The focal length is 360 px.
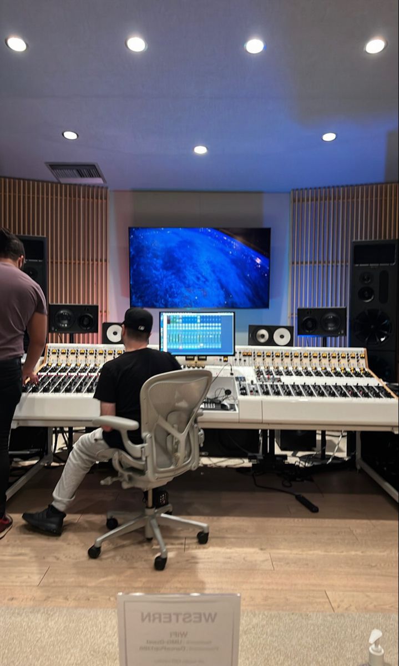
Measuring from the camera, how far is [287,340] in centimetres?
220

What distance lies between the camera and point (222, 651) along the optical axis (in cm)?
85

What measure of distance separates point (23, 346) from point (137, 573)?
0.83 meters

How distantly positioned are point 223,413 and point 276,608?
781 millimetres

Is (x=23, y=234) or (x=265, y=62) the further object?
(x=23, y=234)

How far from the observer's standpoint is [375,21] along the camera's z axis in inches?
26.7

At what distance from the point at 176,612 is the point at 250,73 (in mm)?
1278

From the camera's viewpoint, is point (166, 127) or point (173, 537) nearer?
point (166, 127)

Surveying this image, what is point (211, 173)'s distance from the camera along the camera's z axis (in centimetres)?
119

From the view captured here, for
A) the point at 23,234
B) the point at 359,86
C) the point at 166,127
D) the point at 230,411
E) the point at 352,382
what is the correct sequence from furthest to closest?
the point at 230,411
the point at 352,382
the point at 23,234
the point at 166,127
the point at 359,86

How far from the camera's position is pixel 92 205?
119cm

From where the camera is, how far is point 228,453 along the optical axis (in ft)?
8.24

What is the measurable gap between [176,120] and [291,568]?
1312mm

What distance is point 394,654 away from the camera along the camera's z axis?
80cm

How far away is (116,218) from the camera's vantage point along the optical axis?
4.31ft

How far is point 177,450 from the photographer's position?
1.50m

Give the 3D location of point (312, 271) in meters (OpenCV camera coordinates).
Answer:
(1.16, -0.63, 3.72)

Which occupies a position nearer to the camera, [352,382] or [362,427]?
[362,427]

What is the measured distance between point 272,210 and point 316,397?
991mm

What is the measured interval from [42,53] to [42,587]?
1.42 metres

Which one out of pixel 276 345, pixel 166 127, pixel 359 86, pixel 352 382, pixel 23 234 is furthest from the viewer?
pixel 276 345

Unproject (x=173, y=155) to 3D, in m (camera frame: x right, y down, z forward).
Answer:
(-0.07, -0.49, 0.99)

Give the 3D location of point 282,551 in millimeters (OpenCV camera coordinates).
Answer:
(261, 690, 1145)
